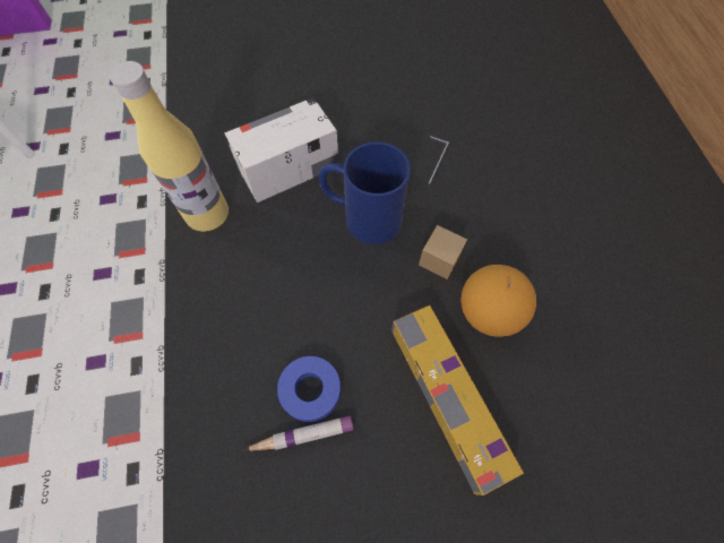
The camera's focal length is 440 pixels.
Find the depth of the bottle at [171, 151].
Approximately 46.2 cm

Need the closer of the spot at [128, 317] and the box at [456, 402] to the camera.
The box at [456, 402]

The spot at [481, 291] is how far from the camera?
Approximately 48.3 cm

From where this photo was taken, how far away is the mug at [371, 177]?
Approximately 57.4 cm

